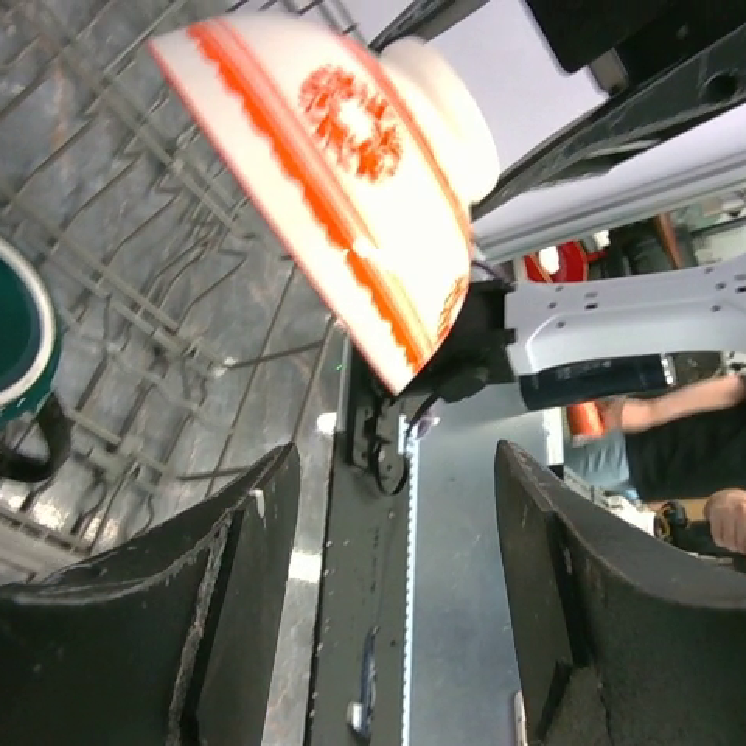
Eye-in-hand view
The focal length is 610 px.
remaining end effector advance to the dish rack at x=42, y=125 (metres): 0.25
